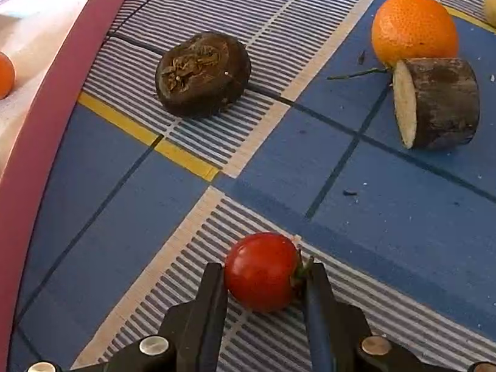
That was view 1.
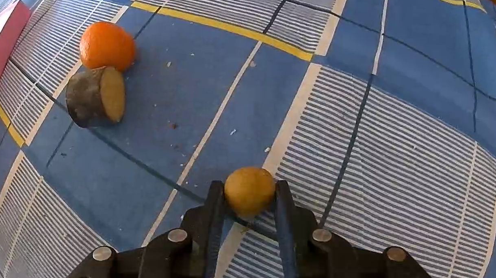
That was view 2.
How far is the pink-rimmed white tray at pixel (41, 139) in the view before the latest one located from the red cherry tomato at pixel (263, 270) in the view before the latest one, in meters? 0.129 metres
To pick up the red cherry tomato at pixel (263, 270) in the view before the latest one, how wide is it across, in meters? 0.023 metres
